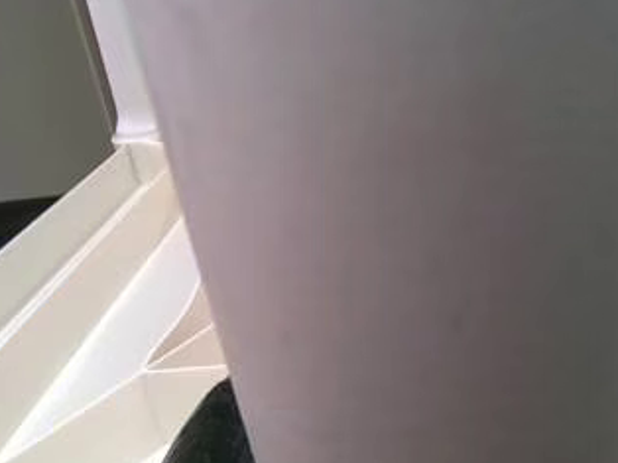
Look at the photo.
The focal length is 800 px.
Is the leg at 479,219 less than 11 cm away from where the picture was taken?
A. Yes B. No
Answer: A
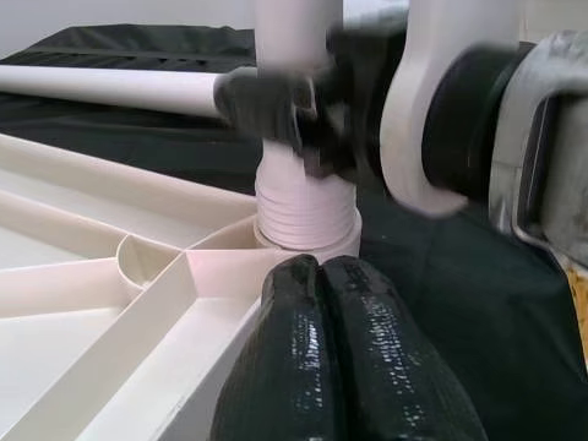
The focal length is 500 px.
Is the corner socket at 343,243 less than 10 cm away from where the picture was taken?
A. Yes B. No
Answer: B
